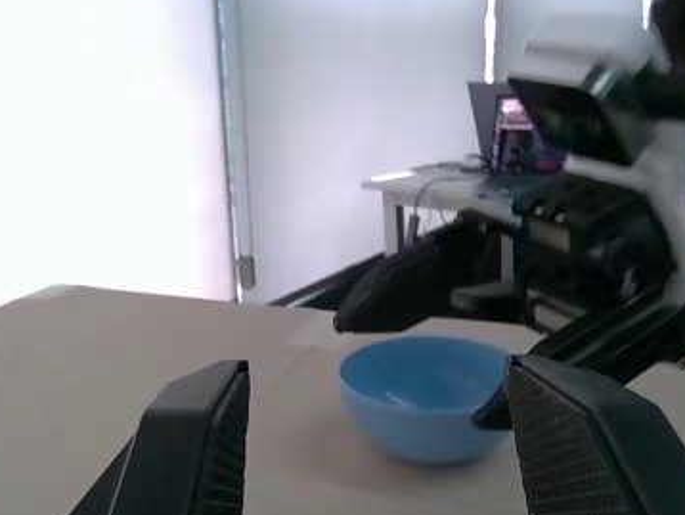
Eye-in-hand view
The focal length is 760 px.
[request] From this vantage point, how far off is pixel (565, 268)?
[reply] 267mm
[request] From where this photo was taken, how far away is pixel (525, 246)?
[reply] 280mm
[request] For the log: distance between pixel (525, 246) and pixel (622, 512)?
[reply] 220mm
[request] How far is pixel (530, 46) beyond pixel (622, 512) as seen from the camera?
[reply] 193mm
[request] What's the z-distance of pixel (645, 358) from the camera?
[reply] 255mm
[request] Camera distance of pixel (557, 318)?
[reply] 278mm
[request] Estimate how far from the lens pixel (555, 335) is.
[reply] 252mm
[request] How far is it from pixel (530, 46) over to pixel (555, 335)?
[reply] 96mm
